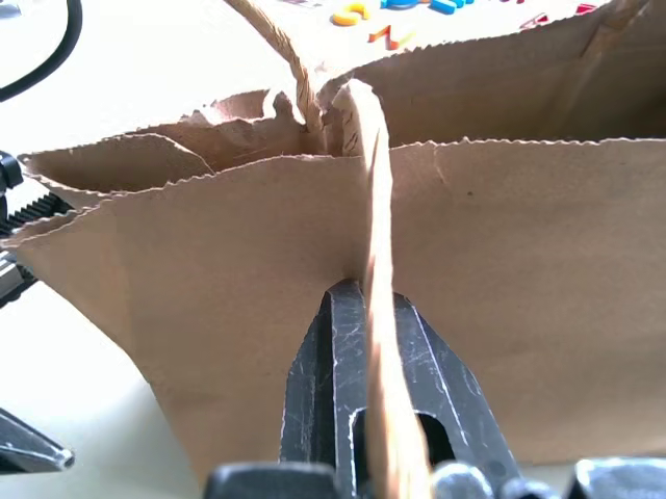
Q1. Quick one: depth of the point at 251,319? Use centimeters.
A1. Around 11.3 centimeters.

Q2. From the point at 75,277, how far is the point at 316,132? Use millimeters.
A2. Around 73 millimeters.

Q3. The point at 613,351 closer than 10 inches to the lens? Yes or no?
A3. Yes.

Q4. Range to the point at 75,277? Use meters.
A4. Around 0.106 meters.

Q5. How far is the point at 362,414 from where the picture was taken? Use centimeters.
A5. Around 6.1 centimeters.

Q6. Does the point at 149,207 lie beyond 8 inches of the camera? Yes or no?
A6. No.

